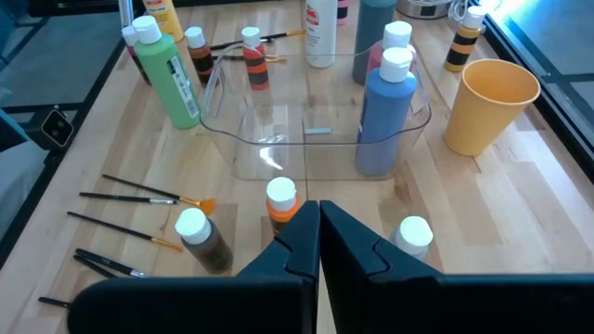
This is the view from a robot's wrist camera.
[INFO] the white cap at pixel column 192, row 225 distance to camera: 262 mm
[INFO] the white cap at pixel column 192, row 225 measured width: 32 mm
[INFO] the pink bottle at pixel column 399, row 29 camera depth: 305 mm
